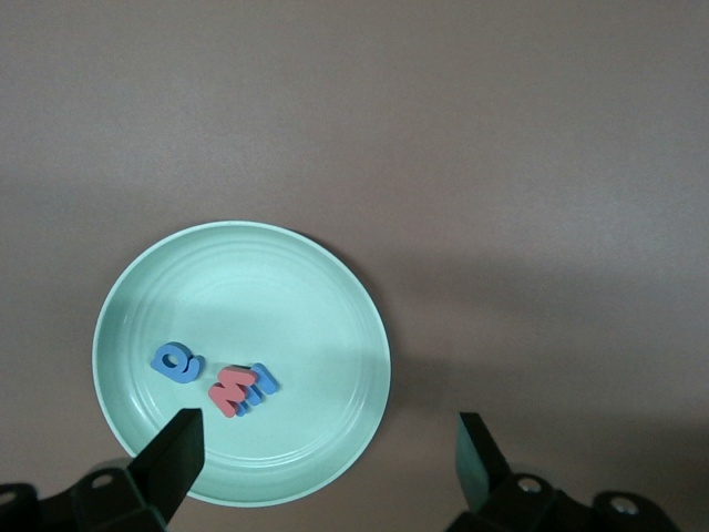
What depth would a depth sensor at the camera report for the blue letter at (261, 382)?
30.3 cm.
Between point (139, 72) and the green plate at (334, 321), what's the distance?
21.3 cm.
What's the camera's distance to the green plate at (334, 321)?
30.3 cm.
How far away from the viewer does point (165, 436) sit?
12.8 cm.
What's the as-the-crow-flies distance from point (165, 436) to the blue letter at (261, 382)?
17.8 cm.
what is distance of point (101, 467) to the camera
32.3 cm.
